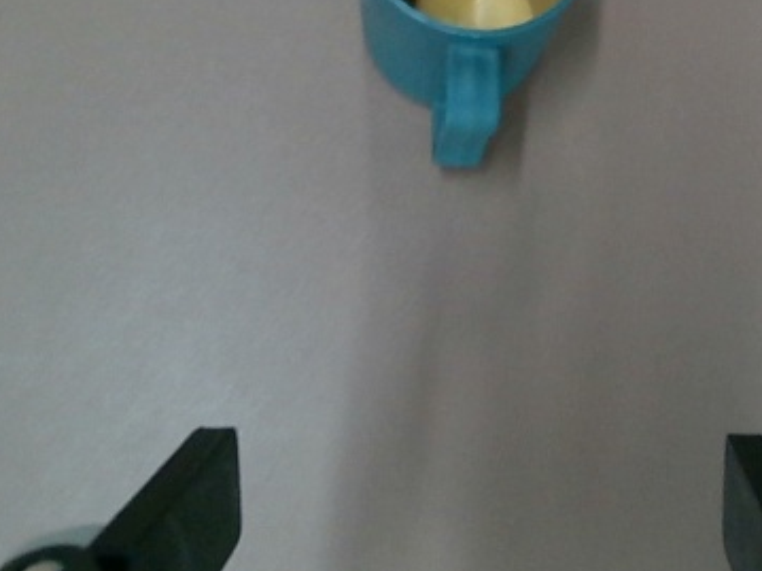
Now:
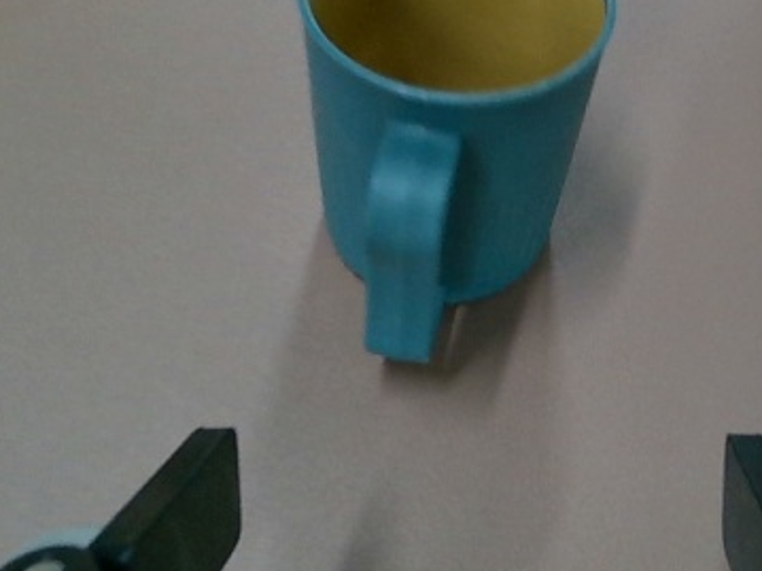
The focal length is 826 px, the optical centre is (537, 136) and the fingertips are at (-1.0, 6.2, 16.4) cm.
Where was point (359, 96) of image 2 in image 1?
[422, 30]
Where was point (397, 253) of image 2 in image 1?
[466, 133]
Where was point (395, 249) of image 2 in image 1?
[465, 132]
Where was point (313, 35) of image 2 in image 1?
out of view
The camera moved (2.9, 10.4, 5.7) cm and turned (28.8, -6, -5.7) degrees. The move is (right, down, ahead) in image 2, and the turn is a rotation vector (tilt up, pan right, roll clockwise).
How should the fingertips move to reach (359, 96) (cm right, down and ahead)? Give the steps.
Same point in image 1: (422, 30)
Lens distortion: small
With the camera's turn undone = (422, 30) rotated by (-28.8, 6, 5.7) degrees = (496, 452)
Parallax in y = 452 − 96 = 356 px
Pixels from centre = 452 − 136 = 316 px
Depth = (focal length × move down − pixels from centre × move ahead) ÷ parallax = (826 × 10.4 − 316 × 5.7) ÷ 356 = (8590.4 − 1801.2) ÷ 356 = 6789.2 ÷ 356 = 19.1 cm
Right of the camera = (x − centre x) × depth ÷ focal length = (359 − 537) × 19.1 ÷ 826 = -4.1 cm
Down from the camera = (y − centre y) × depth ÷ focal length = (96 − 136) × 19.1 ÷ 826 = -0.9 cm
From the fingertips = (right, down, depth) − fingertips = (-4.1, -0.9, 19.1) − (-1.0, 6.2, 16.4) = (-3.1, -7.1, 2.7) cm
If I closed now, would that point be between the fingertips? no
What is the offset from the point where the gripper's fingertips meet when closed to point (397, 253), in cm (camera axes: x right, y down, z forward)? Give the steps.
Same point in image 1: (466, 133)
Lens distortion: small
With the camera's turn undone = (466, 133) rotated by (-28.8, 6, 5.7) degrees = (529, 581)
Parallax in y = 581 − 253 = 328 px
Pixels from centre = 581 − 136 = 445 px
Depth = (focal length × move down − pixels from centre × move ahead) ÷ parallax = (826 × 10.4 − 445 × 5.7) ÷ 328 = (8590.4 − 2536.5) ÷ 328 = 6053.9 ÷ 328 = 18.5 cm
Right of the camera = (x − centre x) × depth ÷ focal length = (397 − 537) × 18.5 ÷ 826 = -3.1 cm
Down from the camera = (y − centre y) × depth ÷ focal length = (253 − 136) × 18.5 ÷ 826 = 2.6 cm
From the fingertips = (right, down, depth) − fingertips = (-3.1, 2.6, 18.5) − (-1.0, 6.2, 16.4) = (-2.1, -3.6, 2.1) cm
If I closed now, would that point be between the fingertips? no
